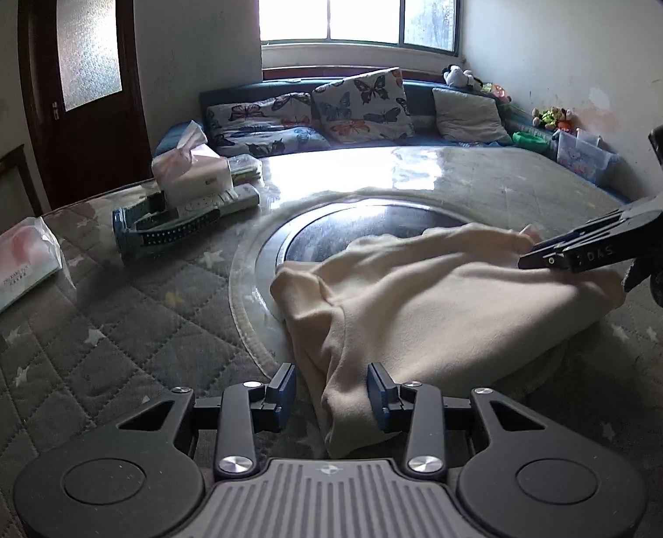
Between the point at (364,169) and the point at (103,374), the nearer to the camera turns out to be the point at (103,374).
The point at (193,134) lies at roughly 15 inches from the camera.
Seen from the camera, the point at (301,428) lies at a depth of 6 inches.
In this image, the depth of the point at (91,403) is roughly 6 inches.
The estimated depth of the point at (157,393) from the camera is 7 inches.
From where the picture was taken, the point at (395,193) is about 16 inches away.
Taking depth into account, the point at (103,374) and the point at (157,393) are 2 inches apart.
Measured point to point, the point at (91,403) and the point at (301,428) are 6 inches apart.
